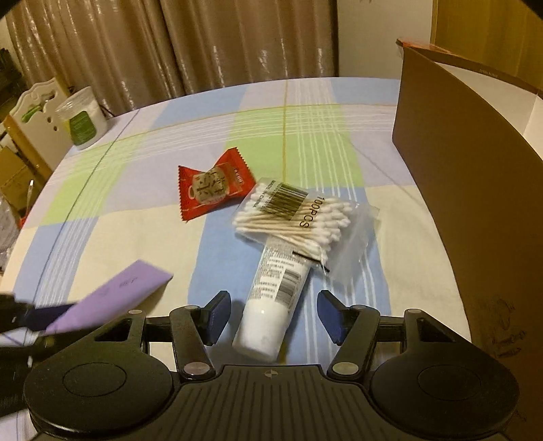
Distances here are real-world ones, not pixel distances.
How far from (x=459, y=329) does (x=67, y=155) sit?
0.64 meters

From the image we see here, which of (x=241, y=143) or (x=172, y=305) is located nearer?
(x=172, y=305)

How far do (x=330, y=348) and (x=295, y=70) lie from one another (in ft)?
4.34

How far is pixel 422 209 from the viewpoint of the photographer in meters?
0.20

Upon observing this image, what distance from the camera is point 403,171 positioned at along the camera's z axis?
0.749 feet

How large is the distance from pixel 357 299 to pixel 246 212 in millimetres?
99

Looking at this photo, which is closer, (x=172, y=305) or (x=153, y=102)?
(x=172, y=305)

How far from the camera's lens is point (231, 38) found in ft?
3.16

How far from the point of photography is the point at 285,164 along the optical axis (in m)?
0.25

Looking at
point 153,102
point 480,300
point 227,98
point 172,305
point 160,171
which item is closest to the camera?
point 480,300

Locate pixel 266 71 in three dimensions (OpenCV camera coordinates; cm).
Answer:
(-2.3, -84.6, 111.6)

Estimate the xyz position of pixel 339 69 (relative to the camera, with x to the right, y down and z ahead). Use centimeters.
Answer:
(34.5, -83.7, 104.7)

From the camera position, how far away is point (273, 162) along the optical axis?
0.26 m

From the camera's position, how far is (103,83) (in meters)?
1.00

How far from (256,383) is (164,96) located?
148.2 cm

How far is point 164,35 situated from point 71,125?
37.43 inches

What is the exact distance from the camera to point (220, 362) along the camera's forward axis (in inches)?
5.89

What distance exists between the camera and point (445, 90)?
13.1 cm

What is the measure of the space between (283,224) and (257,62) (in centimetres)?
126.2

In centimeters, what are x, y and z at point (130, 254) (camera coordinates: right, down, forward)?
(-13.0, 1.8, 21.1)

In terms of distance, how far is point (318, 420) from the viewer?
41 mm

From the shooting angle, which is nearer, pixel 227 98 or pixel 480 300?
pixel 480 300

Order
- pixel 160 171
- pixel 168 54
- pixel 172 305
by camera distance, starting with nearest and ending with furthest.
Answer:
pixel 172 305 < pixel 160 171 < pixel 168 54
